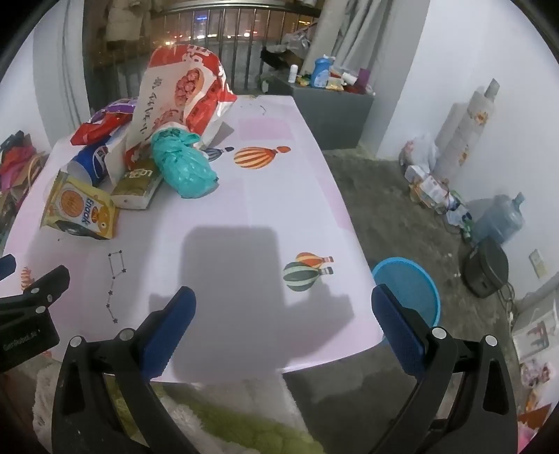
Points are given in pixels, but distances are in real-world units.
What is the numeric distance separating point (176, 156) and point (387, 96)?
57.07 inches

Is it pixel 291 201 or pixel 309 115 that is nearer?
pixel 291 201

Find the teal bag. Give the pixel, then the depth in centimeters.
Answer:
(185,168), 22.4 centimeters

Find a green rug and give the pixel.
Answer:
[210, 426]

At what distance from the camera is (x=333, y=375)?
57.8cm

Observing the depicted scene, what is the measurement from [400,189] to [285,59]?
1397 millimetres

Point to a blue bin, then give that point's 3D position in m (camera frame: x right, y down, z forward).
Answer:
[409, 290], at (0.415, 0.202, 0.619)

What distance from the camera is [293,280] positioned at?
0.208 meters

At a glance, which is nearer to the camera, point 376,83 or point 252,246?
point 252,246

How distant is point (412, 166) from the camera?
1.268 metres

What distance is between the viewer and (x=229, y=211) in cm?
25.2

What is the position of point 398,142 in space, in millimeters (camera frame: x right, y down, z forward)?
(818, -636, 1321)

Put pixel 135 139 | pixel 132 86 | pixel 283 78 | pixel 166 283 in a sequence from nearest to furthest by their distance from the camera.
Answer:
pixel 166 283 → pixel 135 139 → pixel 283 78 → pixel 132 86

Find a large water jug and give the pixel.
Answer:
(500,220)

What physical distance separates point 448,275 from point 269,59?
6.997 ft

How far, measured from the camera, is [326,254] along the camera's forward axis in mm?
233

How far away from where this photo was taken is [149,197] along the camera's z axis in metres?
0.233

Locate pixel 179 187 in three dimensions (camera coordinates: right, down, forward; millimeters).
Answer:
(-125, -50, 230)

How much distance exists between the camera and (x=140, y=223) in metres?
0.222

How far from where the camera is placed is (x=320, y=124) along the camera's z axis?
116.9cm

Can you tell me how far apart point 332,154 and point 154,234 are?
131.3cm
